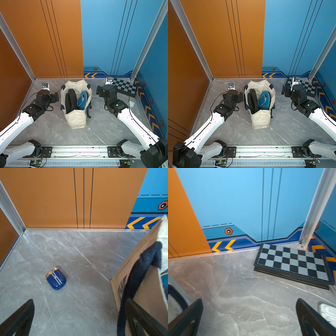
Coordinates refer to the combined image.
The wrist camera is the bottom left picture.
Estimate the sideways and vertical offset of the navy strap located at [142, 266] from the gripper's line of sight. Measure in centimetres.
7.0cm to the right / 2.5cm up
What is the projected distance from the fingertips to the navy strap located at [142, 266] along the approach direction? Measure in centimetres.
about 2.4cm
